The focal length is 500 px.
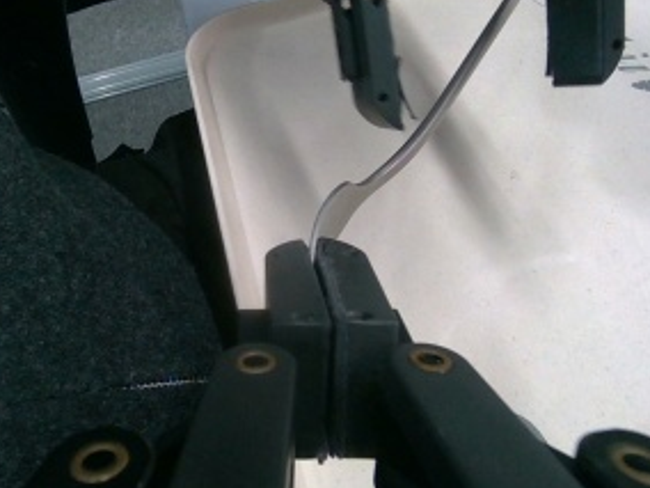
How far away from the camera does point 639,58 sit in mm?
266

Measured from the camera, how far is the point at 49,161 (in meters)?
0.269

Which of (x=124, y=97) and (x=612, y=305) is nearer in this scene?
(x=612, y=305)

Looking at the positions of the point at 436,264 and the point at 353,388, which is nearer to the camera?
the point at 353,388

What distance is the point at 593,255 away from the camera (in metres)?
0.213

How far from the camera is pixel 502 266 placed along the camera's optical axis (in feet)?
0.694

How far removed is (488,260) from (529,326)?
1.21 inches

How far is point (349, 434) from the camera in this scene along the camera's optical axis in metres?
0.082

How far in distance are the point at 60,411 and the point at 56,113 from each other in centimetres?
31.0

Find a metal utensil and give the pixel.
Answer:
[424, 127]

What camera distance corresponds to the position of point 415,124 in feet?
0.829

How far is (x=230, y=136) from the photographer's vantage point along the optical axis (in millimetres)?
255

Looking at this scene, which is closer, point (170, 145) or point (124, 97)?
point (170, 145)

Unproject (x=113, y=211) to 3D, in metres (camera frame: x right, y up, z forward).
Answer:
(-0.114, 0.017, 0.255)

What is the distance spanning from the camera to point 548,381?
0.617ft

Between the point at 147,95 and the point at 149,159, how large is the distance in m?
1.006

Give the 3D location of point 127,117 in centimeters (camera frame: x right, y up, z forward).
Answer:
(-49.8, 31.7, 120.3)

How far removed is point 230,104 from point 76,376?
0.161 m
